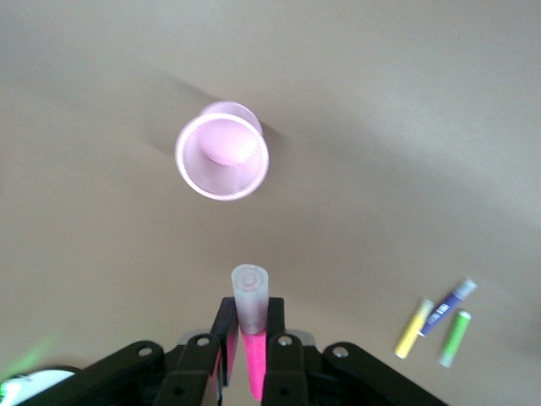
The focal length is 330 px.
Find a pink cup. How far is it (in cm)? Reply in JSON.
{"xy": [221, 151], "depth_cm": 41.2}
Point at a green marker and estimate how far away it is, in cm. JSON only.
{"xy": [462, 317], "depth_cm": 56.8}
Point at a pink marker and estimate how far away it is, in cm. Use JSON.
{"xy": [248, 278], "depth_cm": 13.8}
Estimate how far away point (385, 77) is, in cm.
39.0
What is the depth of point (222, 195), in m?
0.34
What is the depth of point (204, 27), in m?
0.35
